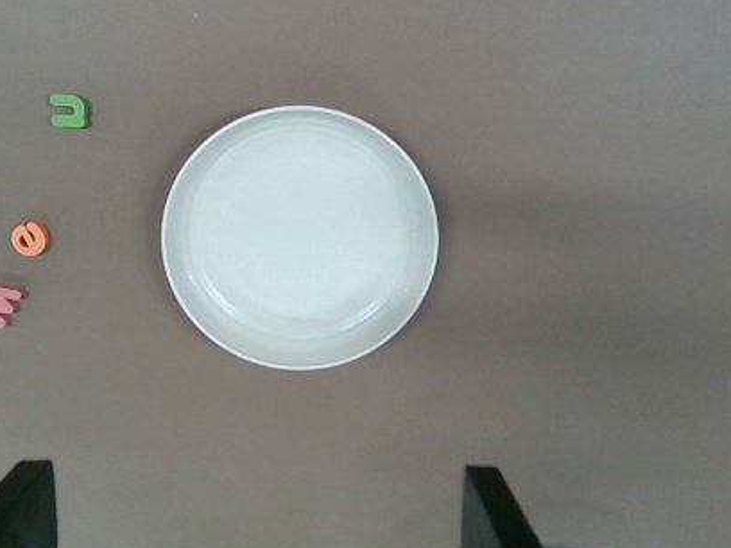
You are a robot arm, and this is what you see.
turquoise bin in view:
NO
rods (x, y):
Not found
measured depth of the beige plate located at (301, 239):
514 millimetres
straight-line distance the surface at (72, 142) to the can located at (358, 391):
Can't see any can
